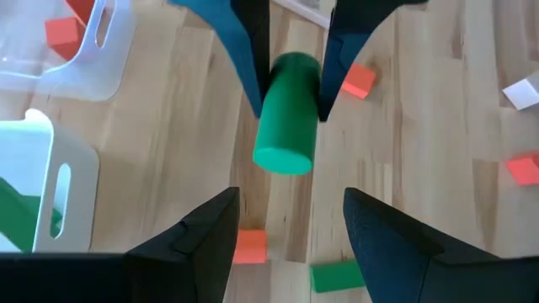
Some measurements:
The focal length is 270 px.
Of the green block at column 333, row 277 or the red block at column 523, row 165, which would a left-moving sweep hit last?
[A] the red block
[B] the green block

[B] the green block

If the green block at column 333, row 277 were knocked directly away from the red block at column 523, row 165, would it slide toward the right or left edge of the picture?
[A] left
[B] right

[A] left

